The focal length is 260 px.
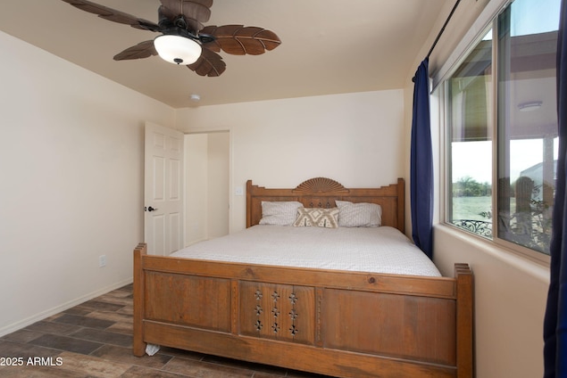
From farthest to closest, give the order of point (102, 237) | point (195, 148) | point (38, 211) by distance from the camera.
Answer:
point (195, 148), point (102, 237), point (38, 211)

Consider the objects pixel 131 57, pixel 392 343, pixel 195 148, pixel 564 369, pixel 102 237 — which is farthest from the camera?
pixel 195 148

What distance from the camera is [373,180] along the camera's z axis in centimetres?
332

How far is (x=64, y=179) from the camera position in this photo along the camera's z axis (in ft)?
8.31

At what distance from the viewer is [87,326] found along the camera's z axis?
86.7 inches

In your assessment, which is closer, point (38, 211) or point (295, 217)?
point (38, 211)

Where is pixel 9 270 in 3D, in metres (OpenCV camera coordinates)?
(-2.22, 0.66, 2.11)

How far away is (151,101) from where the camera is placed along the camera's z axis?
3.59m

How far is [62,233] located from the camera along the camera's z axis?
251cm

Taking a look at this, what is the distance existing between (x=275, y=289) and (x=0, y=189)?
2321 mm

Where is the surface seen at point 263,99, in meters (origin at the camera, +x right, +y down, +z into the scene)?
(-0.27, -1.25, 3.64)

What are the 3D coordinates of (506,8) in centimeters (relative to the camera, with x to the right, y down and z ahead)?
(101, -81, 117)

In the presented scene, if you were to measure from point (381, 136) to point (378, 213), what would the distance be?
38.6 inches

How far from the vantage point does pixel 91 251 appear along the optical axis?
2.79m

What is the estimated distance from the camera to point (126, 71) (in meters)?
2.77

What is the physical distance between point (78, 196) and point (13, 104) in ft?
3.06

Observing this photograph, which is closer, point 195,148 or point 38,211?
point 38,211

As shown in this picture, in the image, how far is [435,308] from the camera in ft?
4.43

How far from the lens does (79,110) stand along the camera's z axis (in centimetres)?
266

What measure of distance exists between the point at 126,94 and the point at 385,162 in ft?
10.9

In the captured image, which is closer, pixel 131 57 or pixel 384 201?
pixel 131 57

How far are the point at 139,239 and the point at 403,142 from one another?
11.8 ft

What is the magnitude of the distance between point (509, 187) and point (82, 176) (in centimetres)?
345
